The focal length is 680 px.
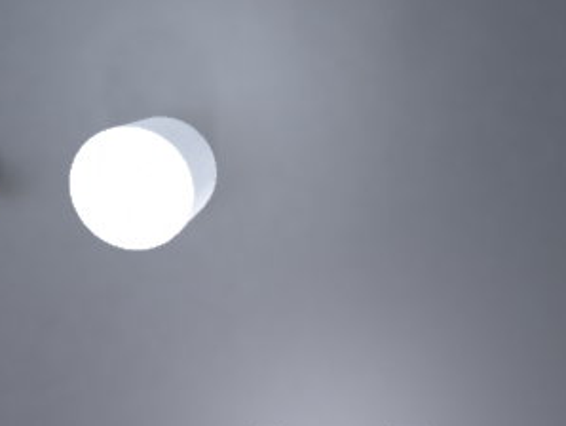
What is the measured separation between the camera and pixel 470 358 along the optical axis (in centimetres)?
20.2

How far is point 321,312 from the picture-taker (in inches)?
8.01

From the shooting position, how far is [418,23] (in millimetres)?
184

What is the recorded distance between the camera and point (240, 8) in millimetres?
187

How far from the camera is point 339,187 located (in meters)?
0.195

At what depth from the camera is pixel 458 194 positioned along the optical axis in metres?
0.192

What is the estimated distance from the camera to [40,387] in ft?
0.713

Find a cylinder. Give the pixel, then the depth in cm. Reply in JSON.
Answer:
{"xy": [143, 181], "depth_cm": 16.8}
